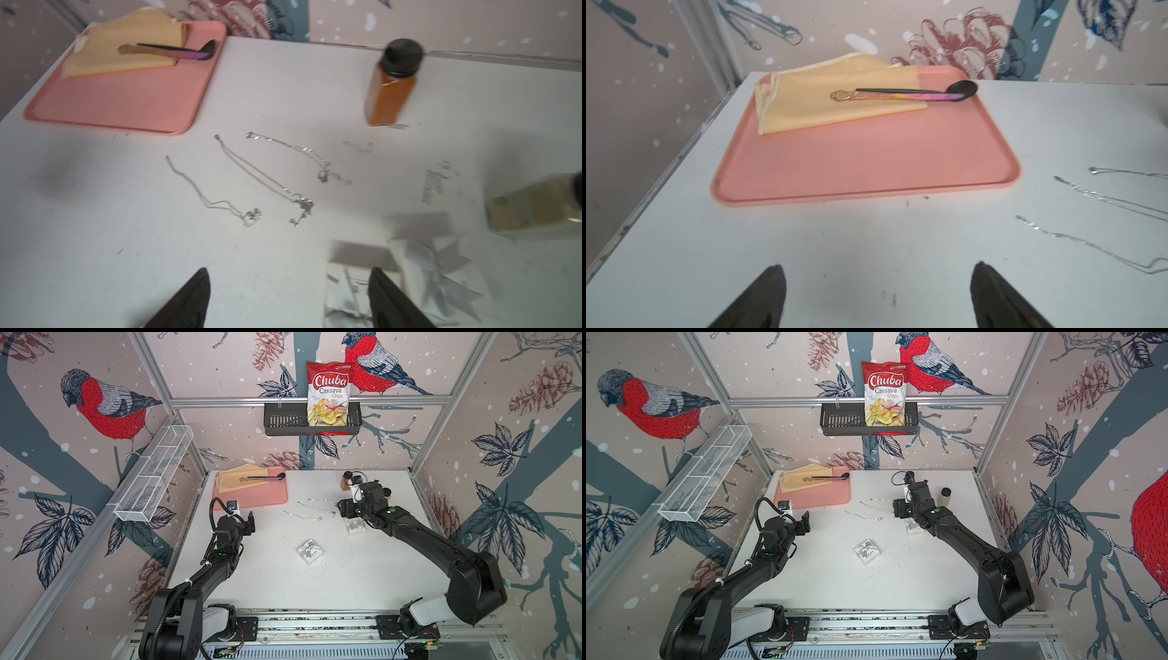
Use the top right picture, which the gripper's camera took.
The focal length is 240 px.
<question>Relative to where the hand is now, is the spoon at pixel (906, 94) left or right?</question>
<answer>right</answer>
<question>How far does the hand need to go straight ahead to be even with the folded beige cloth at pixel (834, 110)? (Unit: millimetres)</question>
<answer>289 millimetres</answer>
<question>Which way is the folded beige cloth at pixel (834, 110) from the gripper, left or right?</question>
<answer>left</answer>
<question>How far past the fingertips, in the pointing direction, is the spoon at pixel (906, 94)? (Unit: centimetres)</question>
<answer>33.0 centimetres</answer>
